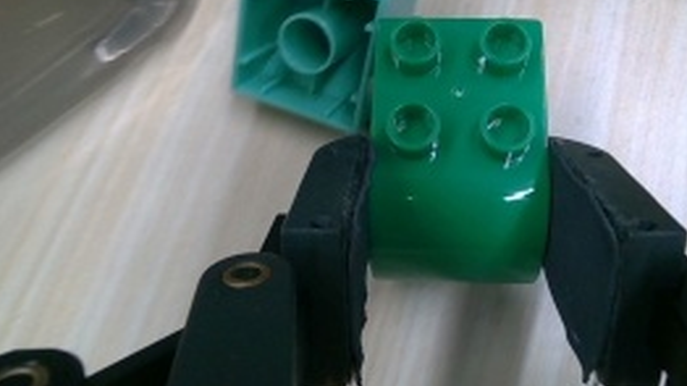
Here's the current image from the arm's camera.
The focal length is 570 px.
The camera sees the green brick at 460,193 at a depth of 3.6 inches.
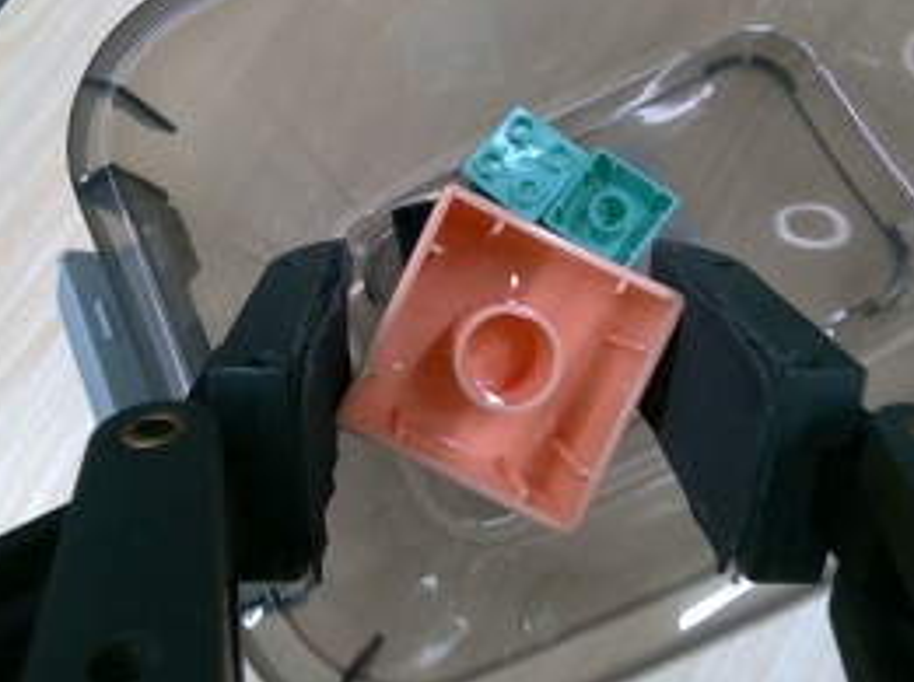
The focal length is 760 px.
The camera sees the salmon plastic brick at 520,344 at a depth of 3.8 inches.
